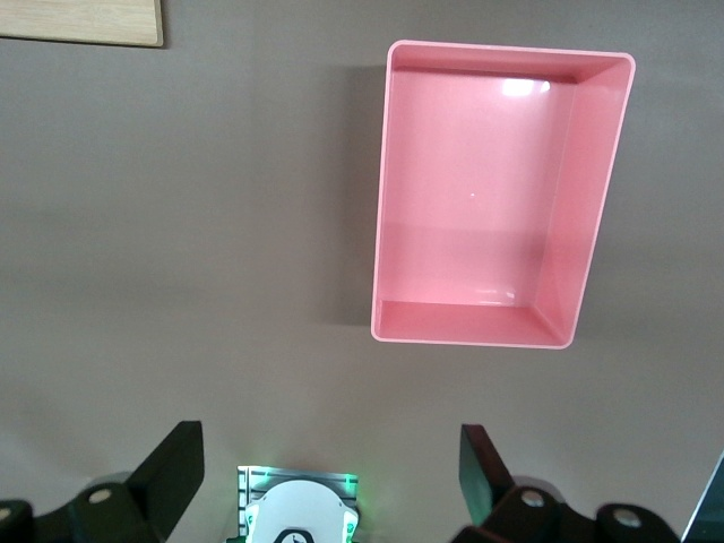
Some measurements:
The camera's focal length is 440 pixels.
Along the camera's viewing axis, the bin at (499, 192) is 55.4 centimeters out.
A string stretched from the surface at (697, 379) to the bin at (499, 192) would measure 42.0 centimeters.
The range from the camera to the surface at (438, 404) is 66.0 centimeters.
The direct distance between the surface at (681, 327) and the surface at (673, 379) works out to 8.5 centimeters.
